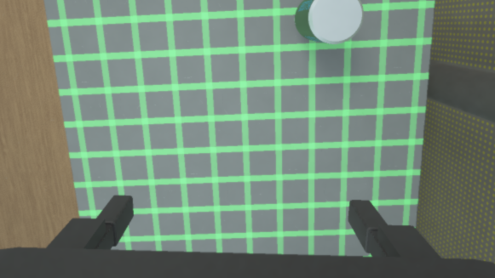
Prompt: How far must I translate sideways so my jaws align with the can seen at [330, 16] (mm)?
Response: right: 119mm

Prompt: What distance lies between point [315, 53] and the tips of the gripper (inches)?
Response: ~17.1in

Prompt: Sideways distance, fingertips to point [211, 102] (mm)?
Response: left: 51mm

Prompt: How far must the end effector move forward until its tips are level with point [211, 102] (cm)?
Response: ~40.9cm

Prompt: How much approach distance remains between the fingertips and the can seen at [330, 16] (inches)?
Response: ~11.8in

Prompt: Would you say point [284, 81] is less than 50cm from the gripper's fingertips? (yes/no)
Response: yes

